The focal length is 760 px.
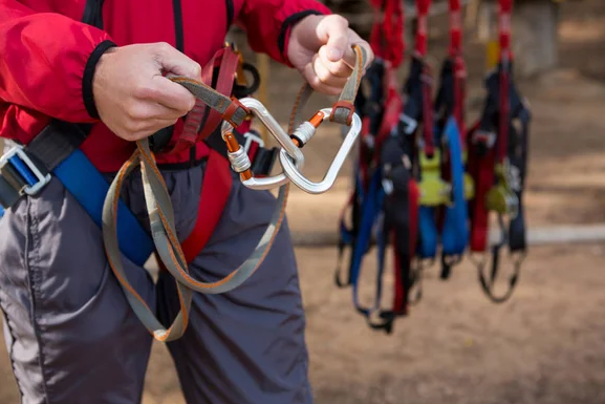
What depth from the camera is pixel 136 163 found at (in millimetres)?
1127

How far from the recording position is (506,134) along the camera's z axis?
222cm

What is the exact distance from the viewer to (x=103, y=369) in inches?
46.0

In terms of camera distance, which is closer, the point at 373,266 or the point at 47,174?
the point at 47,174

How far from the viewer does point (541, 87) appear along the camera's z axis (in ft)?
26.4

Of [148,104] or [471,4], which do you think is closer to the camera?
[148,104]

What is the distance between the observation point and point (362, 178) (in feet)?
7.33

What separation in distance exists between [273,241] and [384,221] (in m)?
0.88

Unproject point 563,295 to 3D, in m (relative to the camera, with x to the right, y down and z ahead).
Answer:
(1.02, 0.36, 2.95)

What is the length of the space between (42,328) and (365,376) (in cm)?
141

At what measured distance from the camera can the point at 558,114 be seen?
7.03 meters

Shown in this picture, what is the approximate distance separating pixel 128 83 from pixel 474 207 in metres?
1.60

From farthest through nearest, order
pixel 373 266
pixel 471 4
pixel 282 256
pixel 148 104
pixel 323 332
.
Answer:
pixel 471 4, pixel 373 266, pixel 323 332, pixel 282 256, pixel 148 104

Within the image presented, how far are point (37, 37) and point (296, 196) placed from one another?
3.61m

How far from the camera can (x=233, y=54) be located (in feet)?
3.81

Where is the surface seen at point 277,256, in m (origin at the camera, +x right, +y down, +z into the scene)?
(-0.04, 0.09, 1.31)

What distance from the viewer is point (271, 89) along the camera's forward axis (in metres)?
8.47

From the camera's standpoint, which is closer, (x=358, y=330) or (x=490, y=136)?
(x=490, y=136)

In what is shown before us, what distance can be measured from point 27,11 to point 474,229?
1.65 metres

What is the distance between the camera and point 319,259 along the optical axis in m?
3.42

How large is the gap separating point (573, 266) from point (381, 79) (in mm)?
1555

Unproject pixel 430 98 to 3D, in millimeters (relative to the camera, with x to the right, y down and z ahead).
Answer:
(372, -302, 2200)

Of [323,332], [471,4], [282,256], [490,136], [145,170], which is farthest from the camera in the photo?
[471,4]
